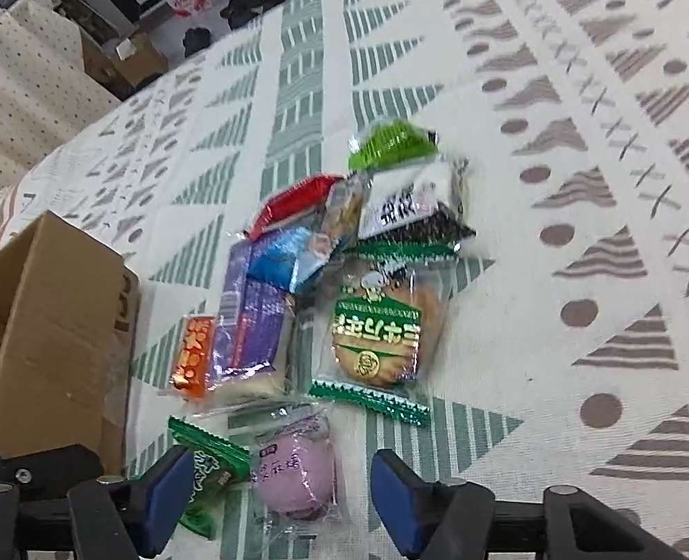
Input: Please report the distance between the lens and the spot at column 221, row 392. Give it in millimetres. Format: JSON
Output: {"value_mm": 246}
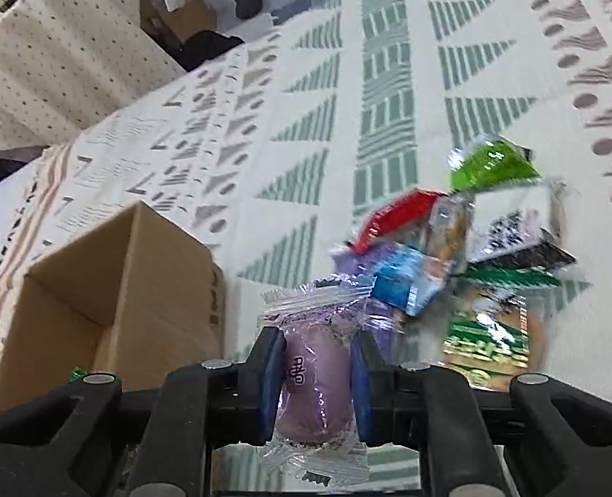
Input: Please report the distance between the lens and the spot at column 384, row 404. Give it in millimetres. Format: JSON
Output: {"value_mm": 94}
